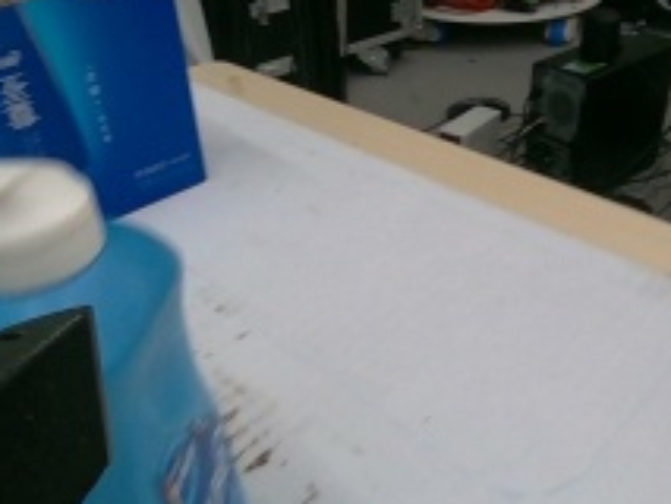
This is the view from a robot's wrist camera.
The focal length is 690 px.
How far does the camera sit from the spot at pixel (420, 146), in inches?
24.7 inches

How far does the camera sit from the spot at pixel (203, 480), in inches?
8.4 inches

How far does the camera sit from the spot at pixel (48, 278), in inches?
6.9 inches

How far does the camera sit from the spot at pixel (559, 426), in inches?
12.9 inches

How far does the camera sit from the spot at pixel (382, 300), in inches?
16.6 inches

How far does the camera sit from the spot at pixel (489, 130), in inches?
70.3 inches

